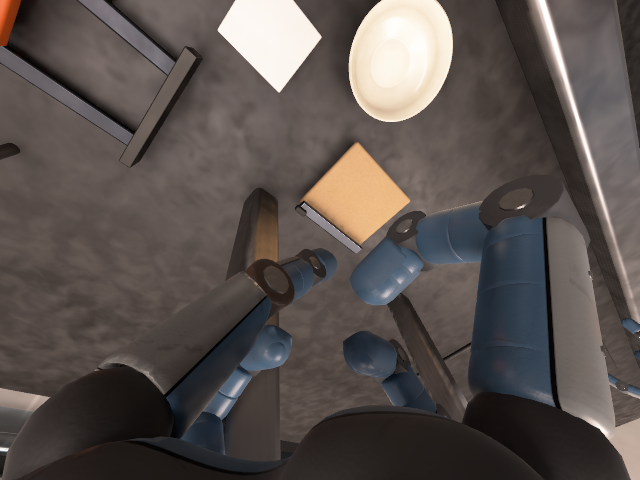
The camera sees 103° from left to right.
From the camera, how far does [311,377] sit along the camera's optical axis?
832 millimetres

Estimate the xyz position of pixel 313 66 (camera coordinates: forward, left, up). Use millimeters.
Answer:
(358, 9, 245)

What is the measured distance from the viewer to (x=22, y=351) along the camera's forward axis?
58.8 centimetres

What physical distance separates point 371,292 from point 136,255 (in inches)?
21.08

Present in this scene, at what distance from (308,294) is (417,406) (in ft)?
1.589

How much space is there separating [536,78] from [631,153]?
24.1 cm

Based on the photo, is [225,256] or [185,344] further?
[225,256]

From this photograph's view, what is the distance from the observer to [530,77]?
1.295 feet

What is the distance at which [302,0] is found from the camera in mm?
318

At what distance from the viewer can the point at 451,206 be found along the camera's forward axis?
1.727 feet

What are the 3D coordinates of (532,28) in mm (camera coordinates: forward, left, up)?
(330, -277, 276)

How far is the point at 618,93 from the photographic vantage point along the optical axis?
1.246 feet

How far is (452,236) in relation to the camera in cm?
8.9

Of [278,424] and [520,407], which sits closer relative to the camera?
[520,407]

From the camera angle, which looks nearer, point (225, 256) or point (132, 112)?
point (132, 112)

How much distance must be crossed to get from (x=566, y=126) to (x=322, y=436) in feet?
1.939

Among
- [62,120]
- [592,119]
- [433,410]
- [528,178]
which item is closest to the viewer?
[528,178]

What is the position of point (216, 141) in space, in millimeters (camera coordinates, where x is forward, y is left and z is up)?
(395, 162, 154)

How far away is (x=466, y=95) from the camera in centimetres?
40.8

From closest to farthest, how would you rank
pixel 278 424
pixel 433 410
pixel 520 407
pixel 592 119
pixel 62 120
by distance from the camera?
pixel 520 407, pixel 433 410, pixel 278 424, pixel 62 120, pixel 592 119

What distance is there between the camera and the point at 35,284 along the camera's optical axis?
493 millimetres

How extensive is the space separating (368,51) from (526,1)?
0.634 feet

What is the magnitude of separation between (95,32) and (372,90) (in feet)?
1.178
